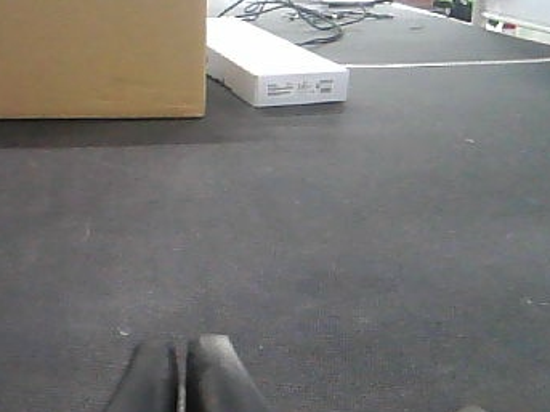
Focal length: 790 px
depth to the spot at pixel x=18, y=313 (cm) ... 51.9
the spot at pixel x=486, y=324 camera depth (cm) ... 54.2
the spot at pixel x=151, y=72 camera distance (cm) ... 98.6
Euclidean the spot at pixel x=151, y=72–the spot at pixel x=315, y=242 (cm) ... 42.9
